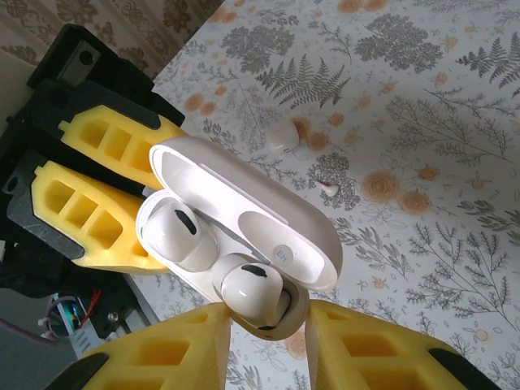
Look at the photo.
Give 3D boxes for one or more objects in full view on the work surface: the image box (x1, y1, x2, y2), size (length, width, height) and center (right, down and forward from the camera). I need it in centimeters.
- small white round object: [266, 120, 300, 154]; [4.3, 4.0, 2.3]; [3.2, -7.8, 44.2] cm

